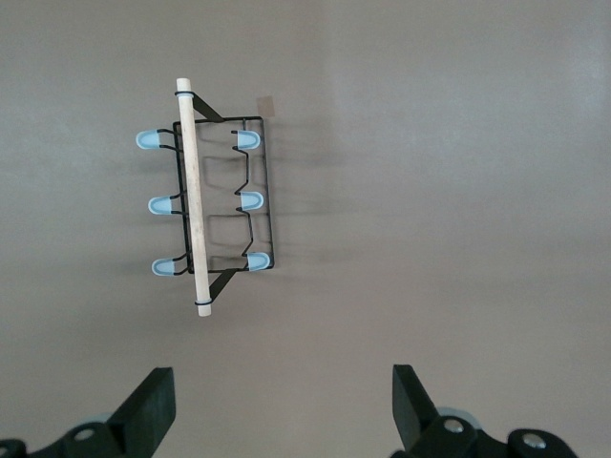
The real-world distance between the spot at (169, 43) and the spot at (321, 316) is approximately 46.2cm.
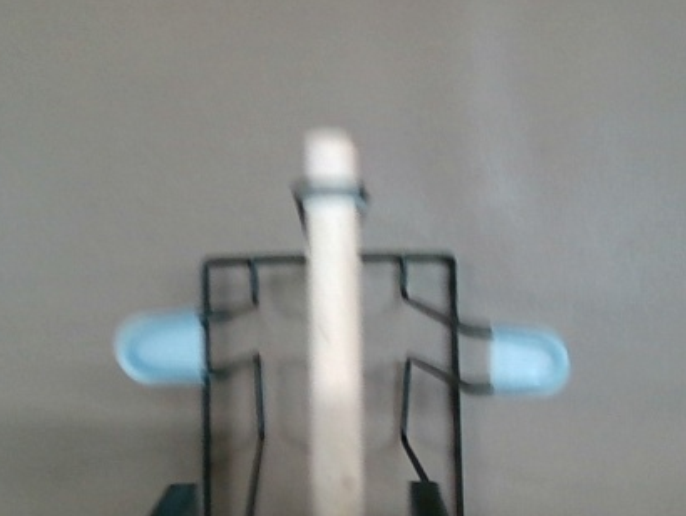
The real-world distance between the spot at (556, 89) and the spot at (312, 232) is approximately 23.0cm.
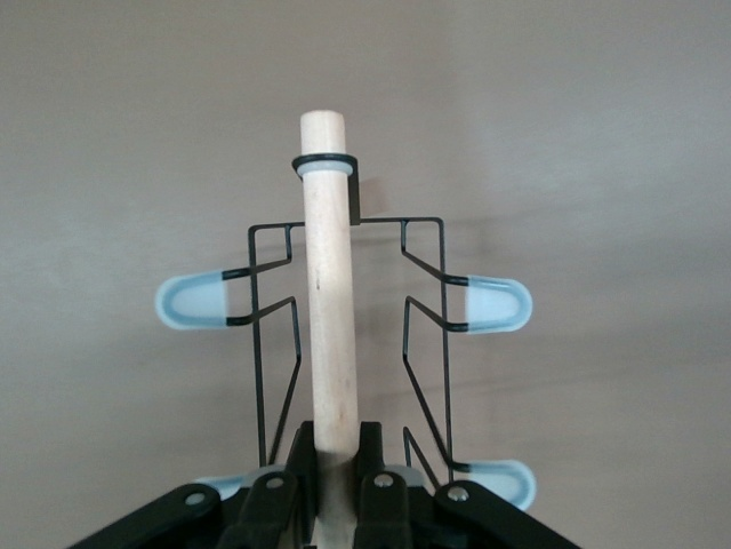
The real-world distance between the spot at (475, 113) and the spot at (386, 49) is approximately 9.0cm.
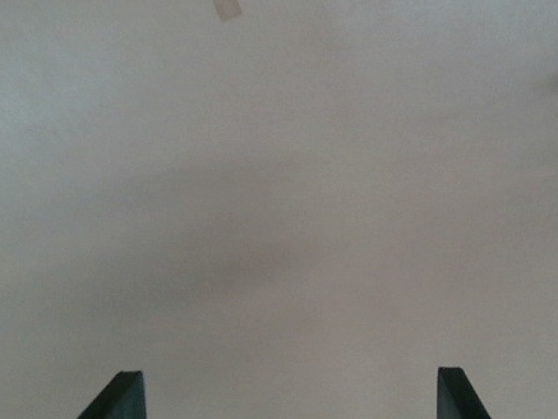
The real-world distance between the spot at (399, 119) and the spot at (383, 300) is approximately 21.1cm.
